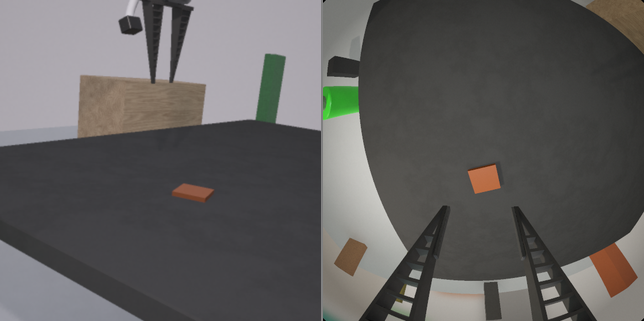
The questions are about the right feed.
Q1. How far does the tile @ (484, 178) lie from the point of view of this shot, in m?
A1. 0.272 m

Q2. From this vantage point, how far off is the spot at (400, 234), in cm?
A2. 35.0 cm

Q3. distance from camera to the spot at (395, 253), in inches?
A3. 69.2 in

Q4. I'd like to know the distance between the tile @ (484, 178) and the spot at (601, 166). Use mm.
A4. 324 mm

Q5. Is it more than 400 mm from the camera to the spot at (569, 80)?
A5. no

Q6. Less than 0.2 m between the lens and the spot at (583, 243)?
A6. no

